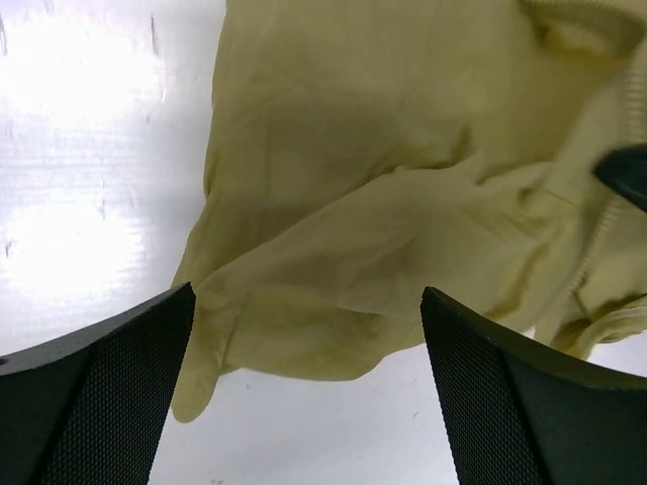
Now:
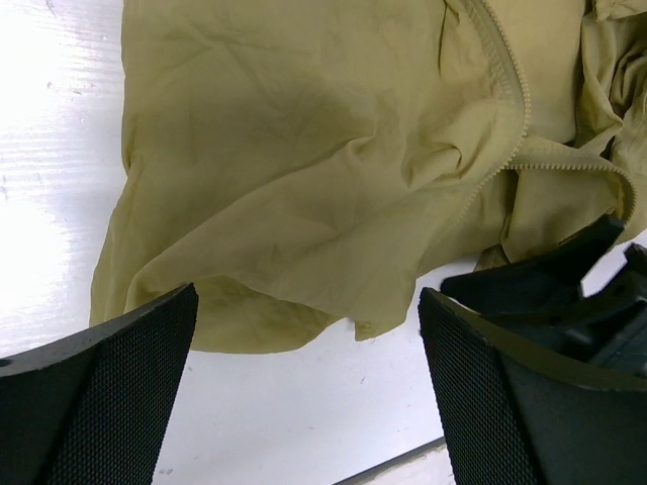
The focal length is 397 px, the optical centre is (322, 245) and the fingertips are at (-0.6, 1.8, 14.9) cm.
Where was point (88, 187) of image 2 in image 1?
[172, 211]
